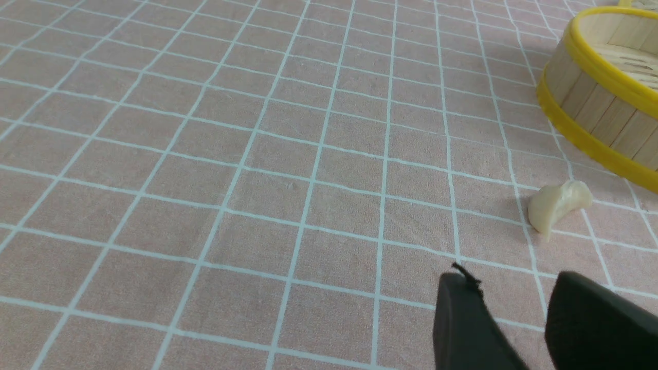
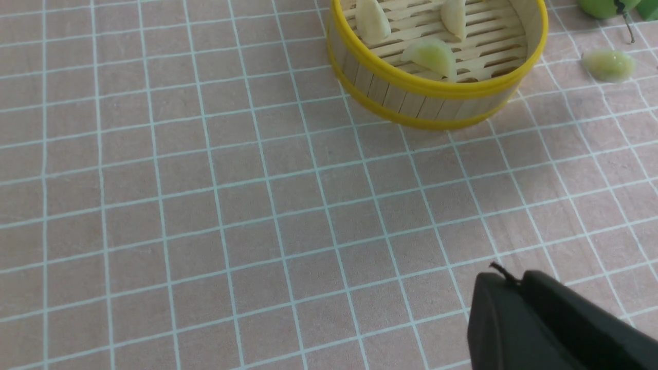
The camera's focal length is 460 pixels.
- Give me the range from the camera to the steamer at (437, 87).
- Around 0.430 metres
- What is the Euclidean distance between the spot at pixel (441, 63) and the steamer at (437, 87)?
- Around 0.035 metres
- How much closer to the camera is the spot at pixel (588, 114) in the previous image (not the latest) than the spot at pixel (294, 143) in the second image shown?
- 0.084 metres
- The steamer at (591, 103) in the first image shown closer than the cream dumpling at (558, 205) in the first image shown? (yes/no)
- No
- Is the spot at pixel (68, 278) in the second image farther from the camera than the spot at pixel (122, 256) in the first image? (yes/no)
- Yes
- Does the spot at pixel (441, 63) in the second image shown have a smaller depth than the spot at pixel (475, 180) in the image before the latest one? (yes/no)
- No
